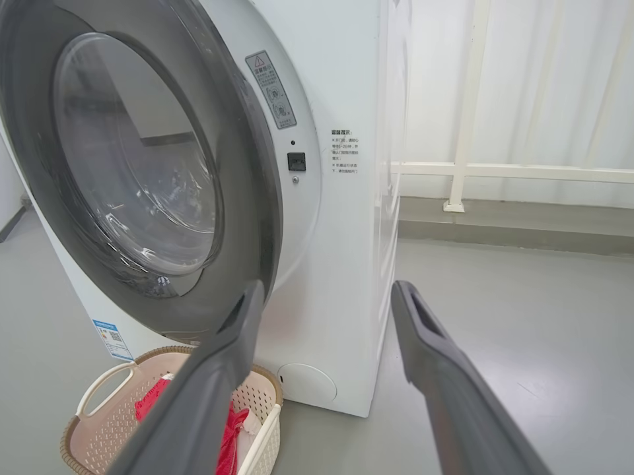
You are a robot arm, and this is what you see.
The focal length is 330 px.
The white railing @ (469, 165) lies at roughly 1.24 m from the camera.
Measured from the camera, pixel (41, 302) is 1.03 m away.
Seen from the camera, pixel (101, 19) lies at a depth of 0.36 m.
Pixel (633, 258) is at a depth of 1.04 m.
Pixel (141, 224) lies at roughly 0.55 m from the camera.
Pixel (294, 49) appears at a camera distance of 0.34 m.
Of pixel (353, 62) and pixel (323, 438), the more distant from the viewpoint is pixel (323, 438).
